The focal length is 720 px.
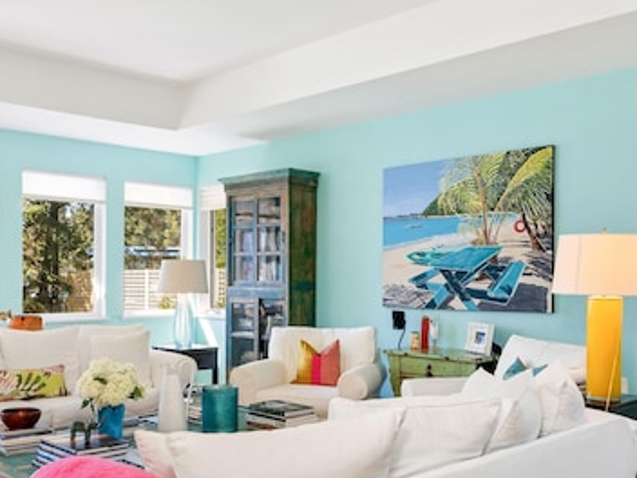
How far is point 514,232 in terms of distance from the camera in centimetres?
510

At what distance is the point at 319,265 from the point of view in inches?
252

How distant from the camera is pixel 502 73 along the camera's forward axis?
15.6 feet

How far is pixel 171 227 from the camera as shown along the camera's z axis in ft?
25.0

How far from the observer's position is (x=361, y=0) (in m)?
4.40

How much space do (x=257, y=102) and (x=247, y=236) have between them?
57.1 inches

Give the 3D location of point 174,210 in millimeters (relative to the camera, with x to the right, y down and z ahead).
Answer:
(-1544, -298, 7666)

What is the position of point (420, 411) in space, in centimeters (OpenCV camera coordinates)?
(30, 51, 211)

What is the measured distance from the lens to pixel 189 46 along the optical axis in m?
5.12

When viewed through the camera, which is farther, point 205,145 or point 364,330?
point 205,145

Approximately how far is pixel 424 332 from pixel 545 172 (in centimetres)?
137

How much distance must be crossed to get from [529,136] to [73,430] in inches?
142

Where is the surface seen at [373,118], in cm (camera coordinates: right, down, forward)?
(44, -96, 597)

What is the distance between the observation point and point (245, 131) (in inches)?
250

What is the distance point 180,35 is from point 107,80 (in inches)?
46.2

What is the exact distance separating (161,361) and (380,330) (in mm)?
1826

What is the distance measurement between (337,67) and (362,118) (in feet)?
3.27

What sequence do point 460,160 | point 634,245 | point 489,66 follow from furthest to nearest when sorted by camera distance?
point 460,160 → point 489,66 → point 634,245

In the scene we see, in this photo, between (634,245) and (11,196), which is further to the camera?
(11,196)

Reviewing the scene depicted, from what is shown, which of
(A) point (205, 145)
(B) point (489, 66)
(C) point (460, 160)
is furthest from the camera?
(A) point (205, 145)

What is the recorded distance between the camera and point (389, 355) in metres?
5.22

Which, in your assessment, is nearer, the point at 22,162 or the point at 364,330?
the point at 364,330

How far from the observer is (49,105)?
545 cm
